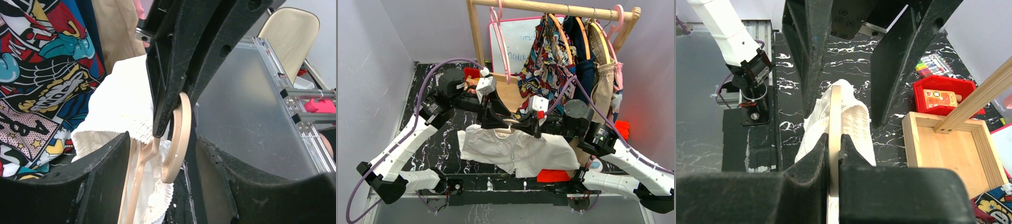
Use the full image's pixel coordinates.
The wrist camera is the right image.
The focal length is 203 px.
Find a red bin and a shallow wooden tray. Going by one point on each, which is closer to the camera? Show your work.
Red bin: at (943, 95), depth ~ 63.0 cm
Shallow wooden tray: at (947, 154), depth ~ 55.6 cm
Compare the depths: 55.6 < 63.0
Closer: shallow wooden tray
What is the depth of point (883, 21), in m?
0.170
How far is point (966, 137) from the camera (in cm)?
59.6
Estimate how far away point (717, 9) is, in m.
0.349
